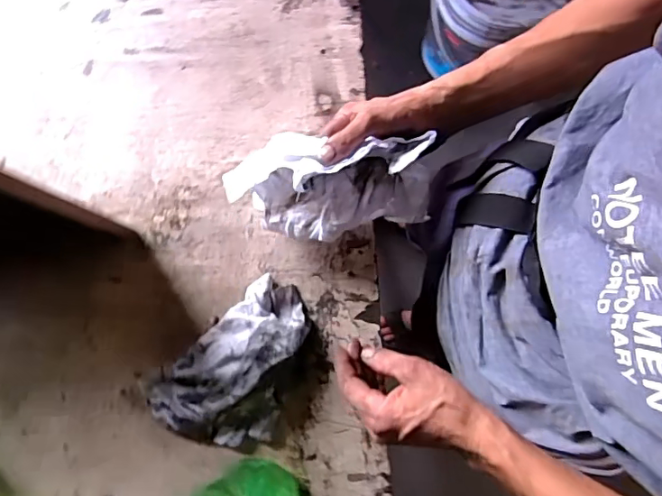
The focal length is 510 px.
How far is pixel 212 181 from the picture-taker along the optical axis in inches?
22.96

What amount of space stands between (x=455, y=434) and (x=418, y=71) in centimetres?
125.4

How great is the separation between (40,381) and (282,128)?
1.239 feet

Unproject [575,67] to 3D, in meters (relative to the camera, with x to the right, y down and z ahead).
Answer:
(0.212, -0.157, 0.429)

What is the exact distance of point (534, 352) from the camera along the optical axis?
0.425 m

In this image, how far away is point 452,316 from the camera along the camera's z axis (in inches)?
20.08

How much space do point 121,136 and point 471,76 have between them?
1.319 ft

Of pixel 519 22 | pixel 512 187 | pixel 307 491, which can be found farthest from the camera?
pixel 519 22

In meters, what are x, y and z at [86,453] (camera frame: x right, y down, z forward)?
(-0.251, 0.207, 0.546)

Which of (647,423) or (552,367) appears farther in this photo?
(552,367)

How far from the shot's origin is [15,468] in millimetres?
544

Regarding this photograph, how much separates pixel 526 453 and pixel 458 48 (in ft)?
3.630

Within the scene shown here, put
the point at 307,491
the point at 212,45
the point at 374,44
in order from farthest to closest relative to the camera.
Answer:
the point at 374,44 > the point at 212,45 > the point at 307,491

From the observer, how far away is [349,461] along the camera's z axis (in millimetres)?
543

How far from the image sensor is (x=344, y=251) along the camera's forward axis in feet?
1.863

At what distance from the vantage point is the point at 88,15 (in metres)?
0.613

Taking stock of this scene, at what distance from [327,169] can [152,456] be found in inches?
13.62

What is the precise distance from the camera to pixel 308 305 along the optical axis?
560 mm

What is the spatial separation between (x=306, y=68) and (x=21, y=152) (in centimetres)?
35.0

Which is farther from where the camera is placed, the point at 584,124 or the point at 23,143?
the point at 23,143

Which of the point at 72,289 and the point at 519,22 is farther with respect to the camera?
the point at 519,22

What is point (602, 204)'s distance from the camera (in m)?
0.288

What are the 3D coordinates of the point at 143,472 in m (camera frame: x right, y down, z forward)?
(-0.190, 0.224, 0.545)
